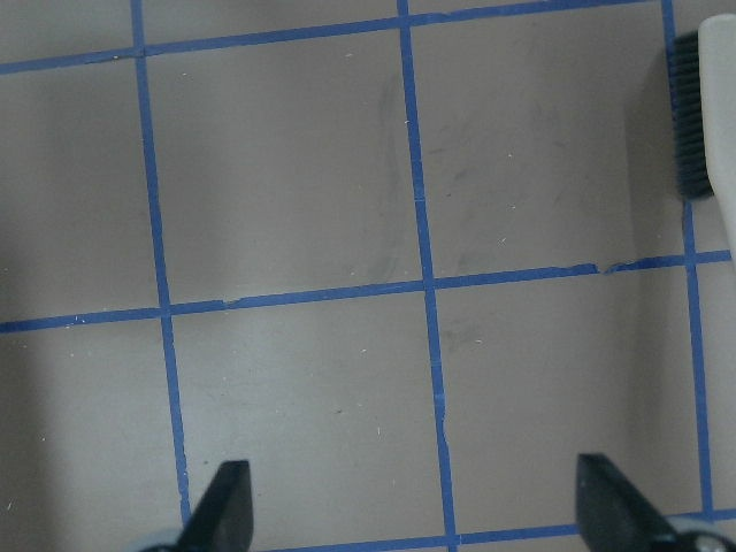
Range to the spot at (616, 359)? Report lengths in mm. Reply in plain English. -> Along the camera's viewing axis, the spot at (616, 359) is 485 mm out.
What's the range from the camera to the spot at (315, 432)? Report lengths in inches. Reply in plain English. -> Relative to the camera, the spot at (315, 432) sits at a depth of 19.4 in.
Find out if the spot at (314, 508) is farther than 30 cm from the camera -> yes
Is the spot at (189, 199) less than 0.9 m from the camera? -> yes
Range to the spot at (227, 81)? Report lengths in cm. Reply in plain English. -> In camera coordinates, the spot at (227, 81) has a depth of 48.4 cm.
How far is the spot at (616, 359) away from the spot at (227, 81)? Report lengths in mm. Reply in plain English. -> A straight line from the spot at (616, 359) to the spot at (227, 81) would be 435 mm long.
